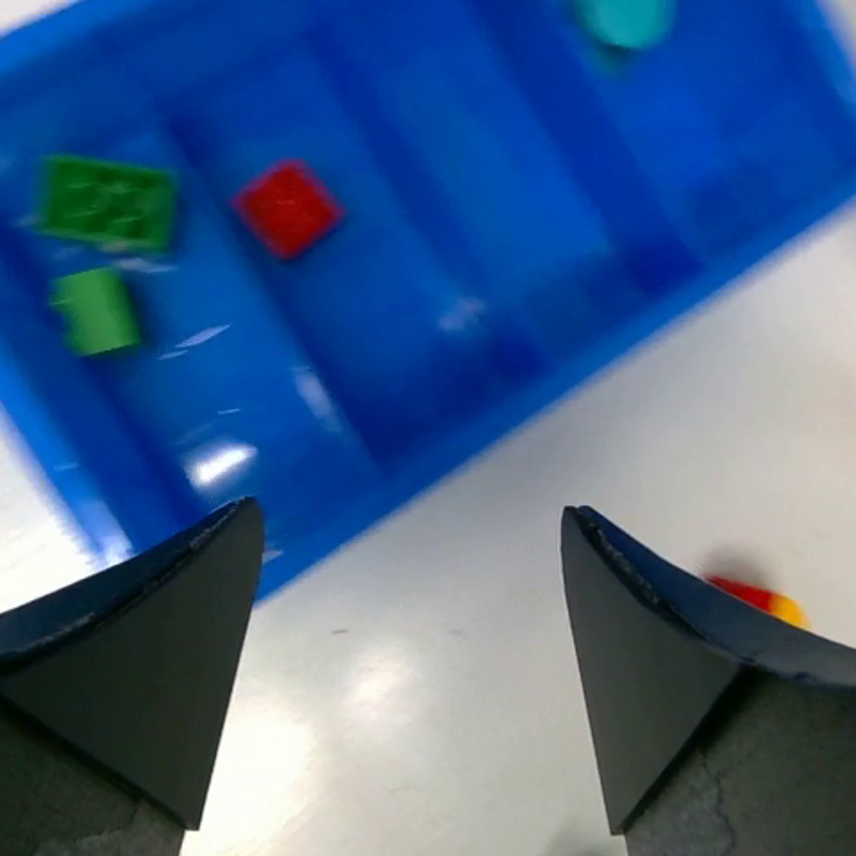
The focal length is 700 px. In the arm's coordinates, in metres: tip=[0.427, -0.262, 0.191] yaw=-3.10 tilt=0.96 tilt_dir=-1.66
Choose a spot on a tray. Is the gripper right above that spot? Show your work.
Tray: at (458, 252)
Where the gripper would land: (370, 502)
Error right in the image ~ 0.046 m
Error up in the image ~ 0.116 m
Image right, in the arm's axes = (cos(yaw), sin(yaw)) = (cos(-3.10), sin(-3.10)) = (-0.999, -0.042)
Image up, in the arm's axes = (-sin(yaw), cos(yaw)) = (0.042, -0.999)
Move = error right * image right + error up * image up = 0.046 * (-0.999, -0.042) + 0.116 * (0.042, -0.999) = (-0.041, -0.118) m
New position = tip + move = (0.427, -0.262) + (-0.041, -0.118) = (0.386, -0.380) m
Length of the move = sqrt((-0.041)**2 + (-0.118)**2) = 0.125 m
Lined up (within 0.02 m)? 0.125 >= 0.02, so no
